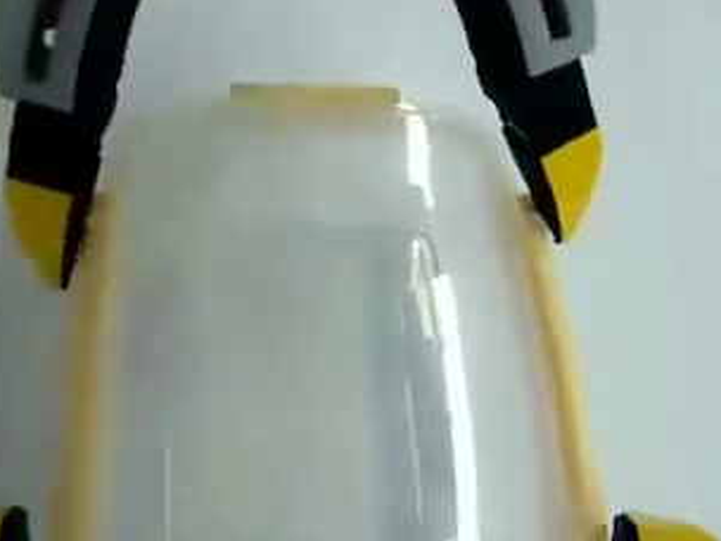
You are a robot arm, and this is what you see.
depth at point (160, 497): 17.3 cm
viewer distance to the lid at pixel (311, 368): 20.8 cm
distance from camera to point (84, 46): 9.1 cm
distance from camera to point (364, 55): 30.8 cm
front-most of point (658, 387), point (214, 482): Point (214, 482)
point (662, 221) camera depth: 28.4 cm
